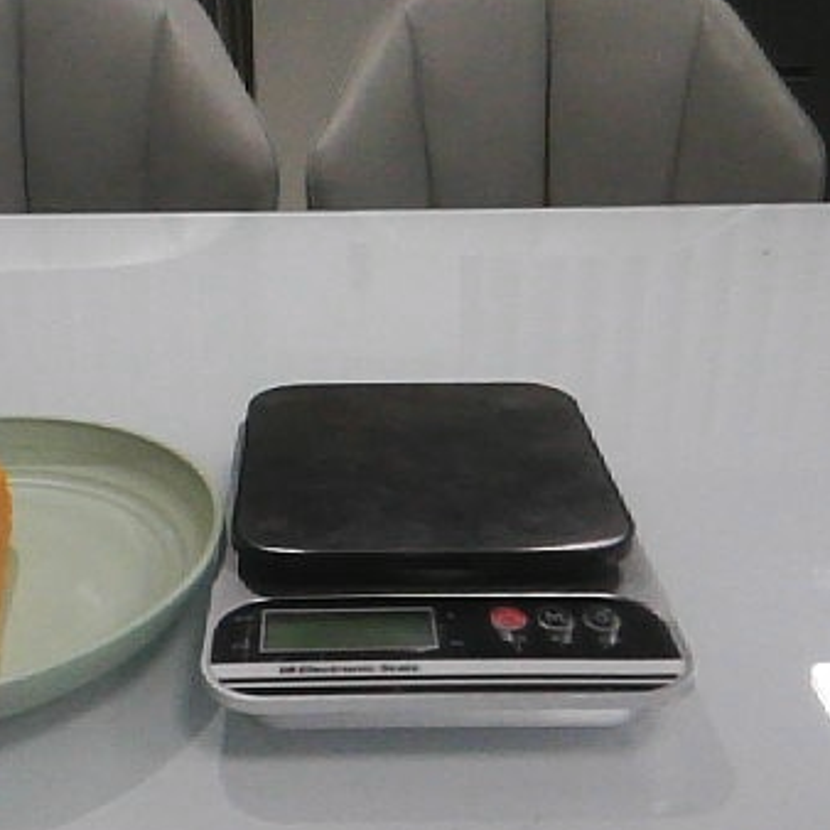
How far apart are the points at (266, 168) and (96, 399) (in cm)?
55.2
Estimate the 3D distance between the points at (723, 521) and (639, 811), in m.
0.182
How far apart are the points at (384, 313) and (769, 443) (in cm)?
26.5
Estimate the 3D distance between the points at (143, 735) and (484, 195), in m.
0.920
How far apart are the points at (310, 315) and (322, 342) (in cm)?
5.2
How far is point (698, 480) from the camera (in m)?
0.527
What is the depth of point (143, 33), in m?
1.198
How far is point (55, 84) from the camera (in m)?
1.204
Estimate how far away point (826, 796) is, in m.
0.344
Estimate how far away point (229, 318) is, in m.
0.739
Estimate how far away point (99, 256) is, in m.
0.852
